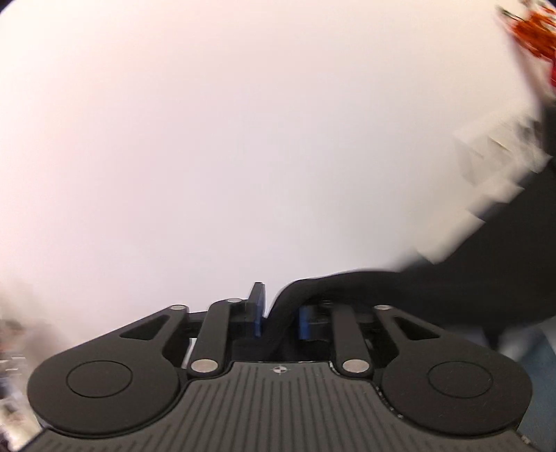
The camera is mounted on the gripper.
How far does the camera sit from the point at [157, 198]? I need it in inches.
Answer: 13.3 inches
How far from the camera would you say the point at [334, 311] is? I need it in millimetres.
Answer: 95 millimetres
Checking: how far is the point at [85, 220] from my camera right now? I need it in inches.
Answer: 12.6 inches
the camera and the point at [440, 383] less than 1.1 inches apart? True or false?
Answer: False
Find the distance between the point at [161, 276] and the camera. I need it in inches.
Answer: 14.9 inches
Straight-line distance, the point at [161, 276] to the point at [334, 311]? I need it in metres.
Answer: 0.354 metres
